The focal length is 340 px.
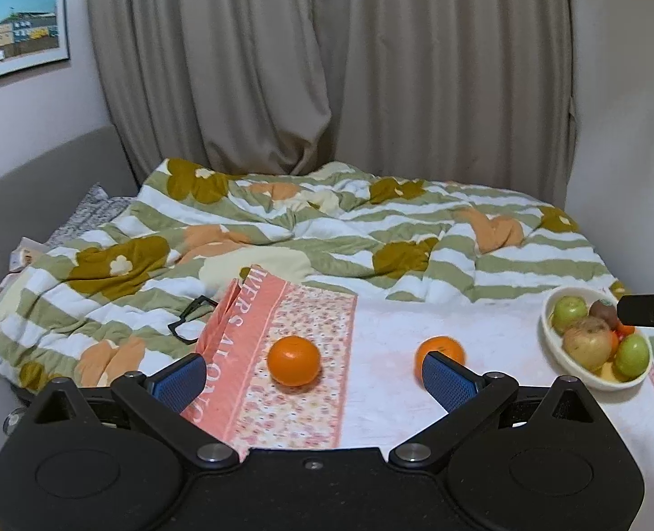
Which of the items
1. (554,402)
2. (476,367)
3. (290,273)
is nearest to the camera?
(554,402)

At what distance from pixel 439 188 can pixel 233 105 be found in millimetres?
906

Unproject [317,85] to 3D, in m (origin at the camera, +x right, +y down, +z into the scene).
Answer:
(-0.030, -0.710, 1.195)

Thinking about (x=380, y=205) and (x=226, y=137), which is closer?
(x=380, y=205)

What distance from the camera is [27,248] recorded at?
2.414 feet

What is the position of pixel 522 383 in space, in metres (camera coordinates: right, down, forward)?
(0.235, 0.138, 0.336)

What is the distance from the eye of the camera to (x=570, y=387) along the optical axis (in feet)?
0.258

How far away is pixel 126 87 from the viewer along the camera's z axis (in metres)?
1.235

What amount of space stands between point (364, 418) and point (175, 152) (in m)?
1.518

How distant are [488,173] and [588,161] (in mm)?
503

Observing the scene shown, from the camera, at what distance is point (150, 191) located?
3.434 feet

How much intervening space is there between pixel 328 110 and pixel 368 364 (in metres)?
1.128

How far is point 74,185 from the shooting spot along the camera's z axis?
3.501 feet

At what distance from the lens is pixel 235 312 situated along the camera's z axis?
18.01 inches

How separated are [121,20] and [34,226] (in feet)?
3.379

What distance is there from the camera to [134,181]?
149.0cm

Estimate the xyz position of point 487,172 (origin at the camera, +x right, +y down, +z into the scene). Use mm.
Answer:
(752, -442, 1416)

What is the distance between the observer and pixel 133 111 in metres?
1.308

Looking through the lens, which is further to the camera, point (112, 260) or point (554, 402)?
point (112, 260)

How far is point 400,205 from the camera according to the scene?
1.153 metres

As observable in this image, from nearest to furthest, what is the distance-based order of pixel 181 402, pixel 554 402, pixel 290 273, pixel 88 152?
1. pixel 554 402
2. pixel 181 402
3. pixel 290 273
4. pixel 88 152

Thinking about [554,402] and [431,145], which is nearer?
[554,402]

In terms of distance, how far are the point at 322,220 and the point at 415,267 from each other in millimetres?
332
